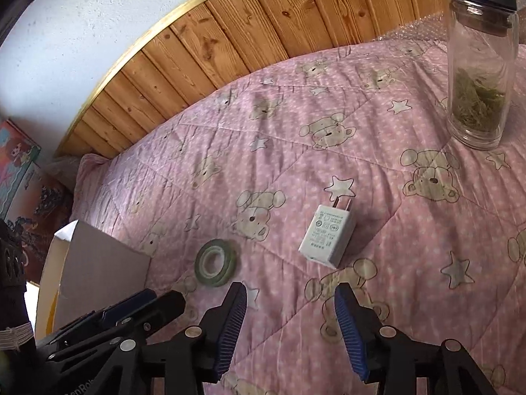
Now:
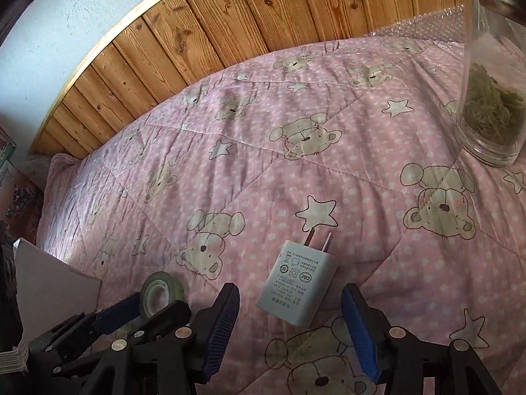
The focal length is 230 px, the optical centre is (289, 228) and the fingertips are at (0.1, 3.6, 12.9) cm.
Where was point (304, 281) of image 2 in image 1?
[333, 230]
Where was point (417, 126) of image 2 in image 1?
[414, 121]
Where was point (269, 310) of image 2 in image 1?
[308, 254]
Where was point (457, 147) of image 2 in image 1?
[447, 135]
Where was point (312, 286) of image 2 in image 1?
[339, 233]
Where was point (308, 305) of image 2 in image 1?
[337, 248]
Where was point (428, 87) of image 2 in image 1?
[426, 87]
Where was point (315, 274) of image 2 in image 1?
[340, 225]
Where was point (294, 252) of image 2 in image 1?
[325, 212]
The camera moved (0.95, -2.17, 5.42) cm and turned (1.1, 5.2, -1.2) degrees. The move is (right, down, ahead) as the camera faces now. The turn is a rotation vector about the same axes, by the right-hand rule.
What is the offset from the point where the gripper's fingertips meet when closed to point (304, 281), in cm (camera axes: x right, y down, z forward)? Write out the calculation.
Match in image 1: (333, 230)
Lens distortion: small
With the camera's turn undone = (333, 230) rotated by (-1.1, -5.2, 1.2) degrees = (312, 235)
Shift in y = 235 - 281 = -46 px
Pixels from centre = 235 - 228 = 7 px
Depth = (focal length × move down - pixels from centre × move ahead) / shift = (230 × (-2.17) - 7 × 5.42) / (-46) = (-499.1 - 37.94) / (-46) = -537.04 / (-46) = 11.7 cm
Right of the camera = (x - centre x) × depth / focal length = (304 - 289) × 11.7 / 230 = 0.8 cm
Down from the camera = (y - centre y) × depth / focal length = (281 - 228) × 11.7 / 230 = 2.7 cm
From the fingertips = (right, down, depth) - fingertips = (0.8, 2.7, 11.7) - (0.1, 3.6, 12.9) = (0.7, -0.9, -1.2) cm
Between the fingers? maybe
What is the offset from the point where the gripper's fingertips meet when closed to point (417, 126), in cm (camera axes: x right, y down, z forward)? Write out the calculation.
Match in image 1: (414, 121)
Lens distortion: too large to triangulate
Depth ≈ 15.8 cm
Right of the camera ≈ 10.7 cm
Down from the camera ≈ -8.5 cm
From the fingertips = (right, down, depth) - fingertips = (10.7, -8.5, 15.8) - (0.1, 3.6, 12.9) = (10.6, -12.1, 2.9) cm
Between the fingers? no
